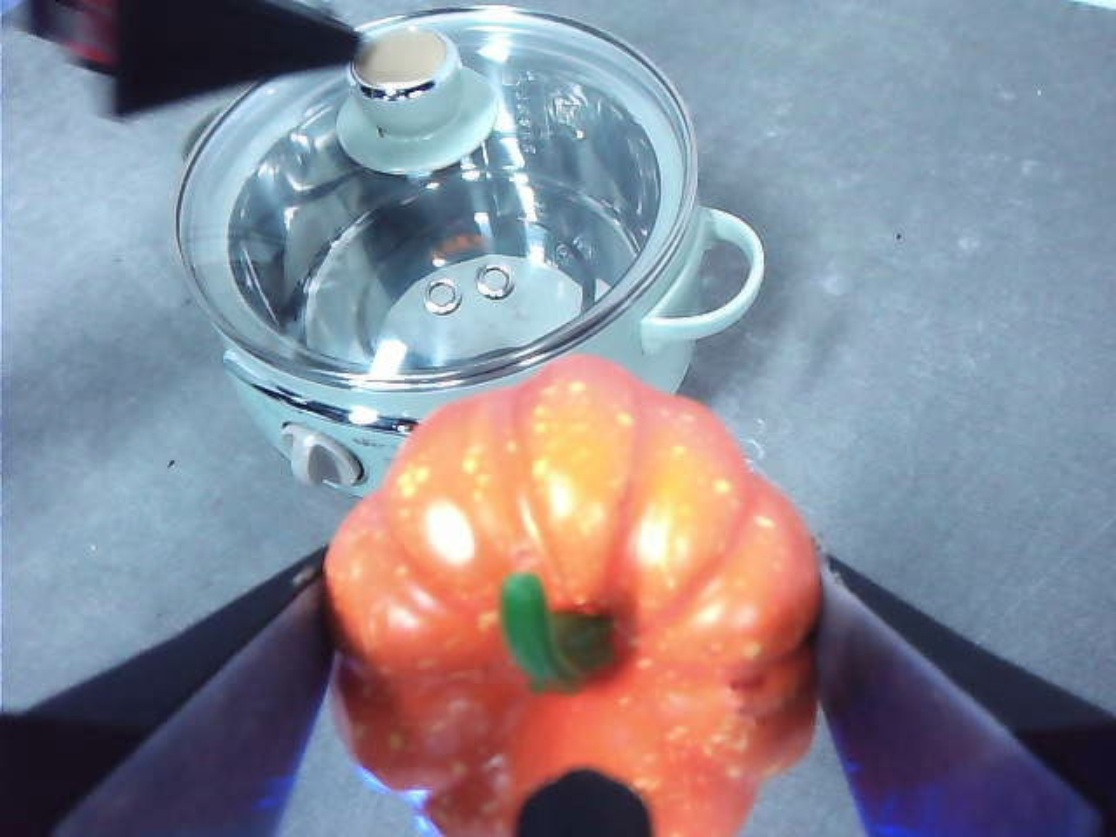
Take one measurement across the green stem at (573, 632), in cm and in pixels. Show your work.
True size ~ 1.4 cm
Edges: (503, 632), (612, 632)
Apparent size = 612 - 503 = 109 px
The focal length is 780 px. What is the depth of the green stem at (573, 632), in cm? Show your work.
Depth = focal length * true size / apparent size = 780 * 1.4 / 109 = 10.0 cm
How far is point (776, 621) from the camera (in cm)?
9.9
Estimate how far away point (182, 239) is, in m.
0.368
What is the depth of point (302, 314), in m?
0.444
